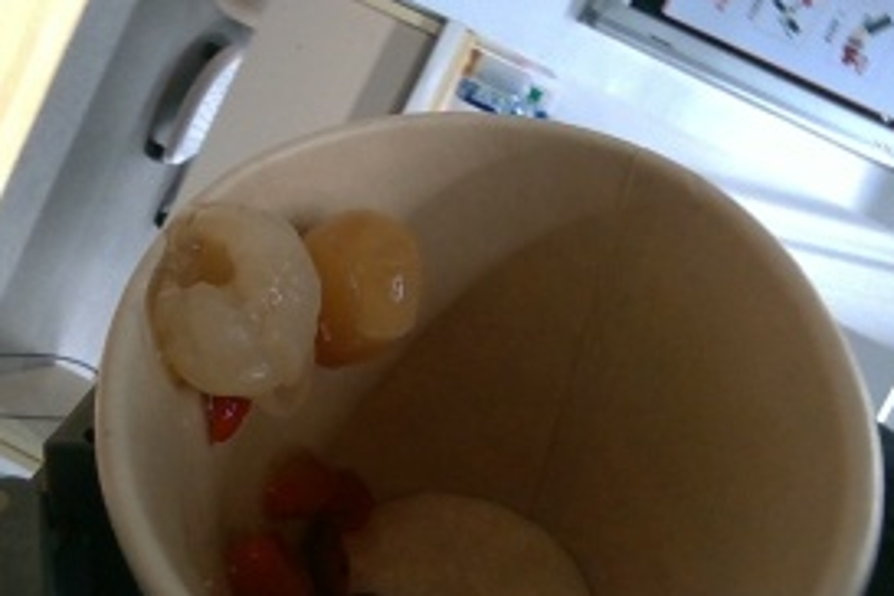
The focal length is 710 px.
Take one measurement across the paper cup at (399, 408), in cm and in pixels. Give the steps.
True size ≈ 7.5 cm
Edge pixels: (99, 406), (869, 413)
Size in pixels = √((869 - 99)² + (413 - 406)²) = 770 px
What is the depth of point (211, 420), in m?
0.092
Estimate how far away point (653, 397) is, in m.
0.103
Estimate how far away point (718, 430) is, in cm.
8.9
